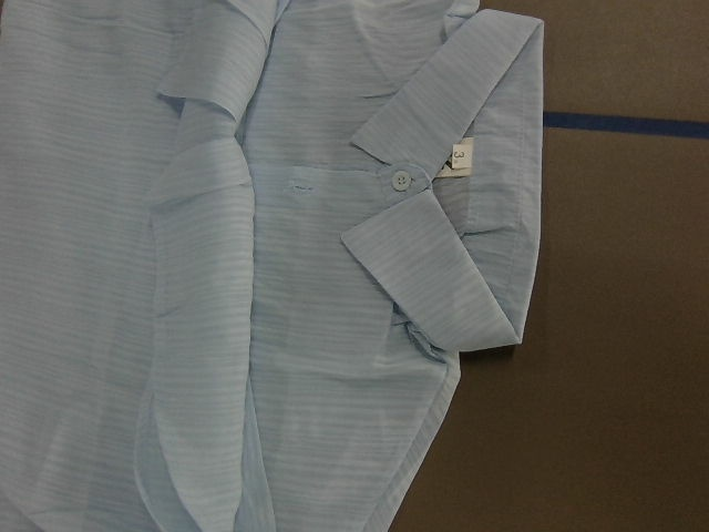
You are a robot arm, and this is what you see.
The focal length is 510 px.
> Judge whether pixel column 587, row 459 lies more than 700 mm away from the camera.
no
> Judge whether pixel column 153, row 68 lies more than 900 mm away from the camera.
no
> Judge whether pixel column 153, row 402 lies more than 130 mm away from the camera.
yes
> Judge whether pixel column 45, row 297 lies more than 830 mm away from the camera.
no
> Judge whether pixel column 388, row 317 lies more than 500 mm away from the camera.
no
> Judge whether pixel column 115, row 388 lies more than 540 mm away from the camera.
no
